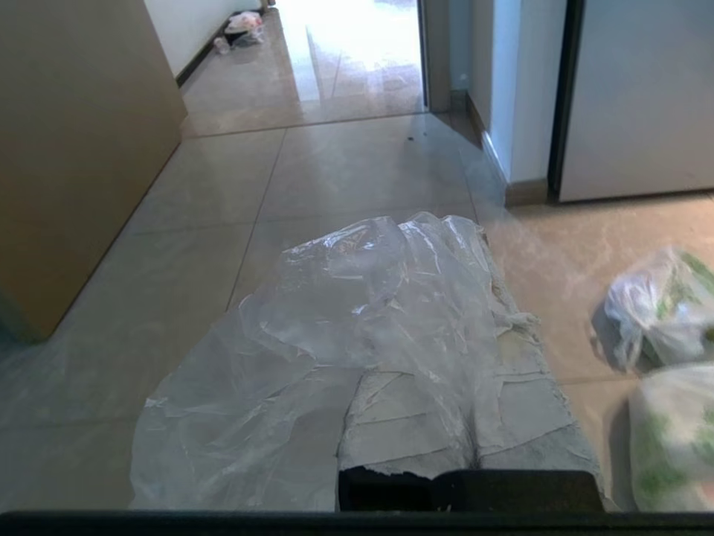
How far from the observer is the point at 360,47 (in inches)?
99.15

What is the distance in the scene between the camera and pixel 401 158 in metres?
1.557

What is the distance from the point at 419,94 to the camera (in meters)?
1.936

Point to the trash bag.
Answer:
(309, 328)

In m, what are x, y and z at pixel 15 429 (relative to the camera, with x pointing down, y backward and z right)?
(0.305, -0.963, -0.641)

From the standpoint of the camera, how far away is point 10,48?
3.671 feet

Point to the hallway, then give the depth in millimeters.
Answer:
(324, 67), 2333 millimeters

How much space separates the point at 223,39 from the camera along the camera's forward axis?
2.740 metres

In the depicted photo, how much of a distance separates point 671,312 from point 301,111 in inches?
61.15

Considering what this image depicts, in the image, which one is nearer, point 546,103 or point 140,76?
point 546,103

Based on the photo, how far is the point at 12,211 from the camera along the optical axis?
1075 mm

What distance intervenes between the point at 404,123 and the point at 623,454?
52.48 inches

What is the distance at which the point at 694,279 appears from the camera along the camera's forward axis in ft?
2.789

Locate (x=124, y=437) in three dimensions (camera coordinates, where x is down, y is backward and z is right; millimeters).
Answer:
(303, -894, -413)

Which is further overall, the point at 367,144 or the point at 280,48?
the point at 280,48

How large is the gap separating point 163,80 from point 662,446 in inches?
75.14

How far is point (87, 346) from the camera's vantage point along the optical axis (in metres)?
1.108

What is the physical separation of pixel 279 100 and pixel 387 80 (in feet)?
1.543
